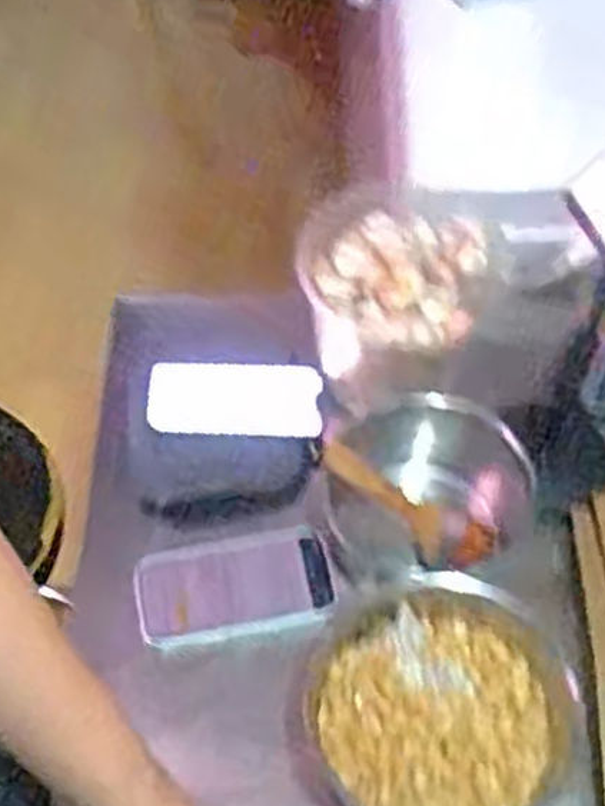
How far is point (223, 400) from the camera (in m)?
0.89
